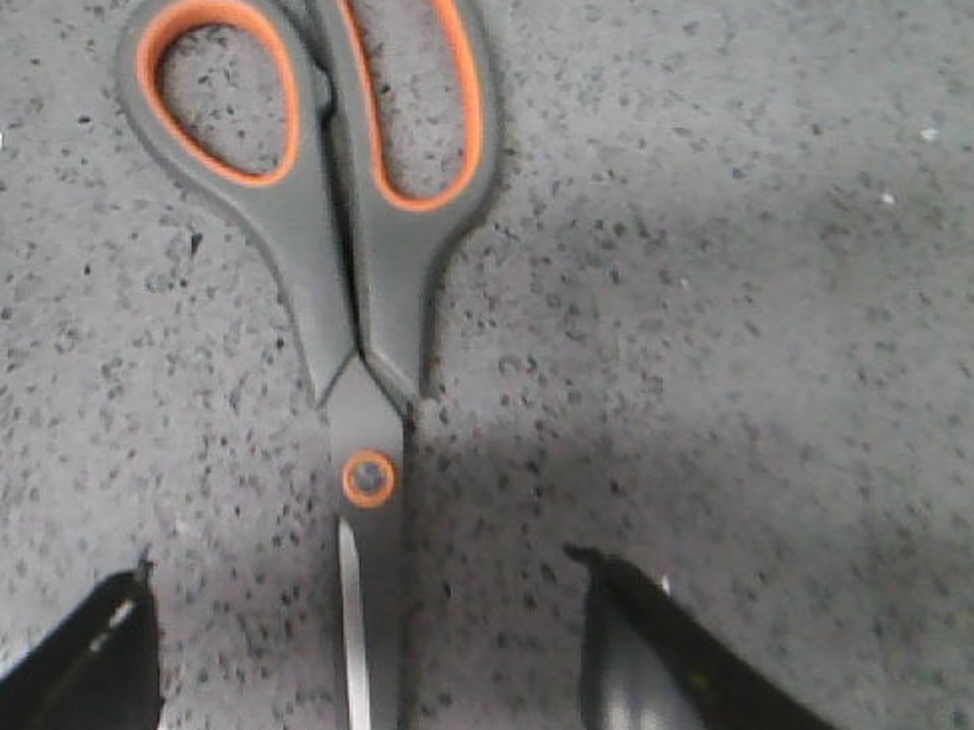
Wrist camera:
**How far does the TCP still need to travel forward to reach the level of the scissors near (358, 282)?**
About 3.8 in, forward only.

